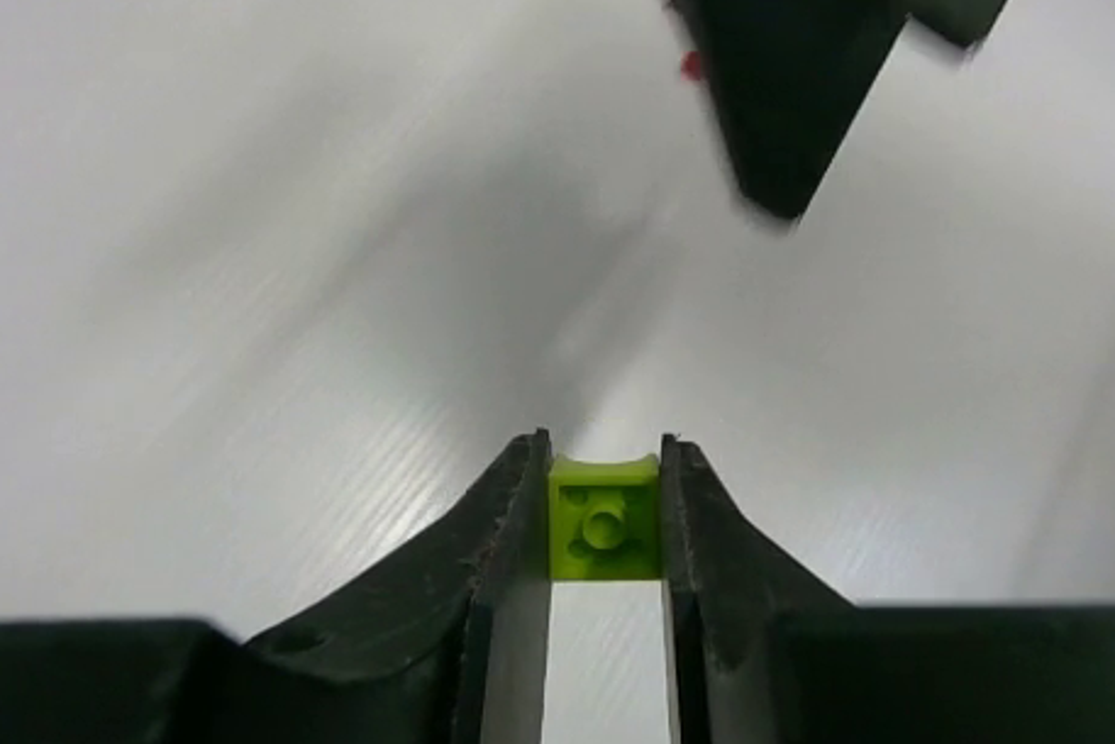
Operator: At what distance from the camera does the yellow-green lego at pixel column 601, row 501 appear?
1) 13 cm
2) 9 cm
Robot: 1
